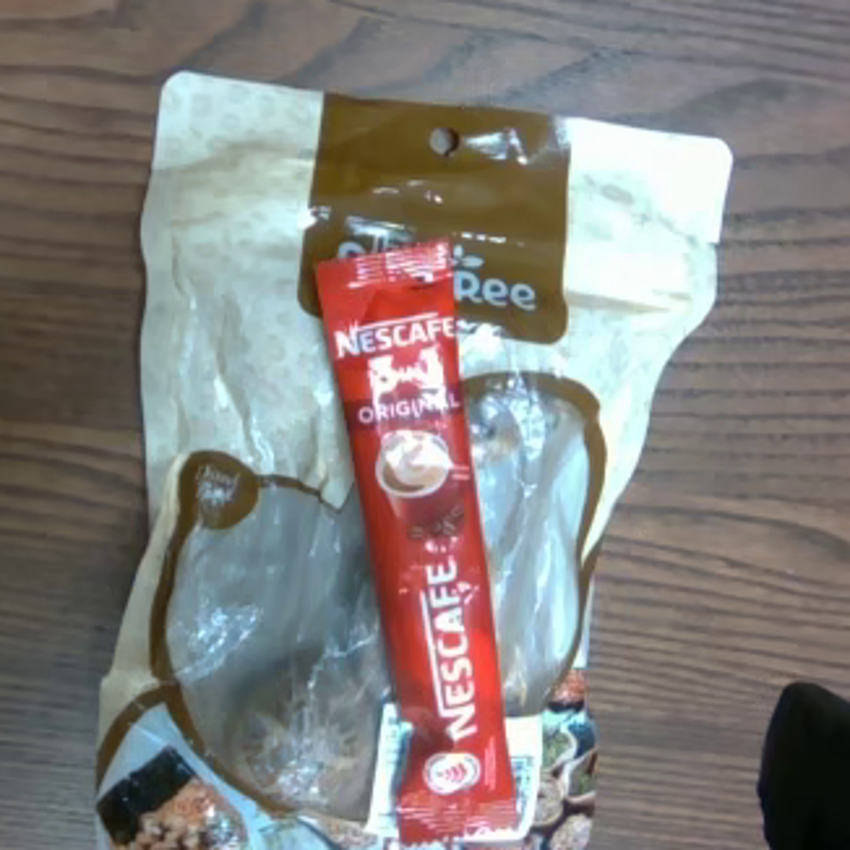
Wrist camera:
Prompt: Please indicate whether the robot's gripper is to the left or right of the red Nescafe stick at (387, 290) in the image.
Response: Left.

Prompt: How must the red Nescafe stick at (387, 290) translate in the camera frame (left/right, up/down, forward/back) to arrive where the snack pouch at (306, 178) is?
Response: Left 19 millimeters; up 31 millimeters; forward 13 millimeters.

